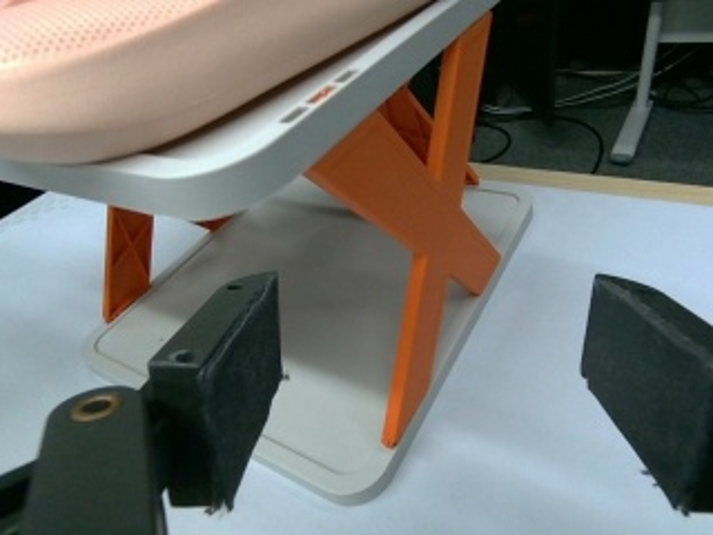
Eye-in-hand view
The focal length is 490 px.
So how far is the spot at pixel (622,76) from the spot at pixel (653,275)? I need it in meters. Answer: 2.010 m
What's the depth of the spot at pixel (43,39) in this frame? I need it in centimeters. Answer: 12.2 cm
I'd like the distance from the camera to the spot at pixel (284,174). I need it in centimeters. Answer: 12.6 cm
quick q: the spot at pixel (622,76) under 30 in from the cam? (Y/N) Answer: N
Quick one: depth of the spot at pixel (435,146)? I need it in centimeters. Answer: 20.6 cm
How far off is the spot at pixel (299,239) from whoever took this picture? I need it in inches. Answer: 15.1 in
